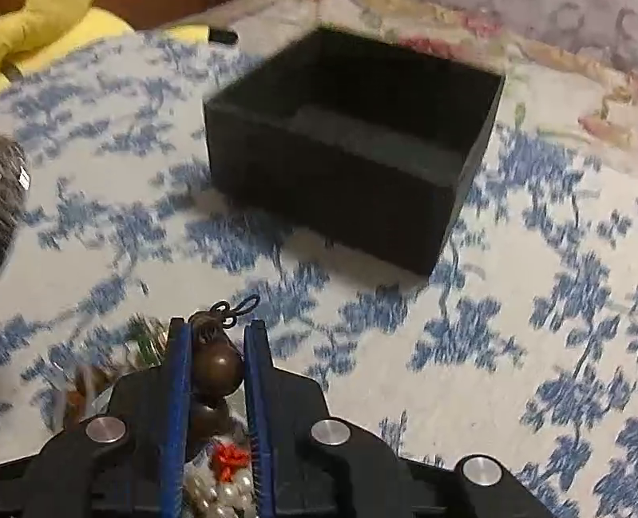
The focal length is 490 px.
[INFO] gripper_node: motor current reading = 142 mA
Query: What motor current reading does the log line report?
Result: 142 mA
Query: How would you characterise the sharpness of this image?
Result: The image is somewhat soft and lacks fine detail.
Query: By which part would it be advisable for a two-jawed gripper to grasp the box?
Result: By one of its side walls.
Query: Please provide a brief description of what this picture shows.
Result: A gripper with blue-lined jaws is positioned around a group of beads on a white fabric with a blue floral pattern, with an open black box standing beyond it.
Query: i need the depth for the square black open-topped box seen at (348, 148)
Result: 8.0 inches
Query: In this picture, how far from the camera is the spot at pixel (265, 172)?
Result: 9.3 inches
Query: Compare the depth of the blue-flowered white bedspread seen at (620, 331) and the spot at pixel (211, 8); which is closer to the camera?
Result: the blue-flowered white bedspread seen at (620, 331)
